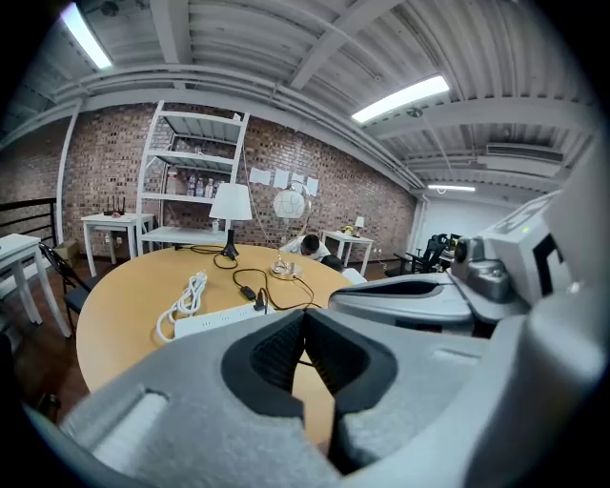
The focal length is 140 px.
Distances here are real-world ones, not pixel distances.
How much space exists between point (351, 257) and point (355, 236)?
34.01 inches

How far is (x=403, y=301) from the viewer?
78 mm

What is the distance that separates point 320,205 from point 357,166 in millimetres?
1301

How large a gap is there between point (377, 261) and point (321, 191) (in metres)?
2.808

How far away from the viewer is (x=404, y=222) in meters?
4.312

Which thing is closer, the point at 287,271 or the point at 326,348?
the point at 326,348

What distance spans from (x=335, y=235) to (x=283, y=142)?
5.710 feet

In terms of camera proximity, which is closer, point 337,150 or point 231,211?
point 231,211

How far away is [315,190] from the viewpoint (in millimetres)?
2473

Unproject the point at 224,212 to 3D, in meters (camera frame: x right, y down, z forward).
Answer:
(-0.364, -0.133, 0.603)

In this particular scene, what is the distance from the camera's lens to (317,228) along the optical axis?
269.1 centimetres

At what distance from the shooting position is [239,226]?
2.013 metres

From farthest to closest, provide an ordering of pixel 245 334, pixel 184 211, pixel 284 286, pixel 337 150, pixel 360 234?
pixel 360 234 → pixel 337 150 → pixel 184 211 → pixel 284 286 → pixel 245 334

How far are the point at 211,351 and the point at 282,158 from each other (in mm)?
2444

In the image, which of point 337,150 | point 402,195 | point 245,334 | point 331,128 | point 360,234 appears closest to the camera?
point 245,334

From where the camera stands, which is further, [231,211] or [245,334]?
[231,211]

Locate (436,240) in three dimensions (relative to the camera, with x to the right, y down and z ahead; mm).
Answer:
(3577, -13, 3106)

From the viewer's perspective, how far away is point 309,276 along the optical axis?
2.091 ft

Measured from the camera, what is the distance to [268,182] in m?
2.069

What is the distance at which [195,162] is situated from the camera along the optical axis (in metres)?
1.287

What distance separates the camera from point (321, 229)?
8.980 ft

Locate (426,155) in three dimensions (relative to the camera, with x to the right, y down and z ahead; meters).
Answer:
(2.954, -2.066, 2.547)
